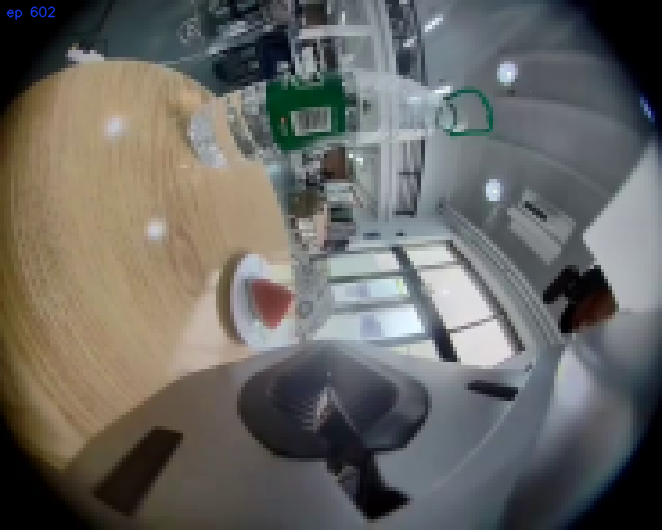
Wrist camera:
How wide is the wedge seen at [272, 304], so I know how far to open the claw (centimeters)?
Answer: Maybe 6.9 cm.
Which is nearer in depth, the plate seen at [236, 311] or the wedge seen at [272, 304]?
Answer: Going with the plate.
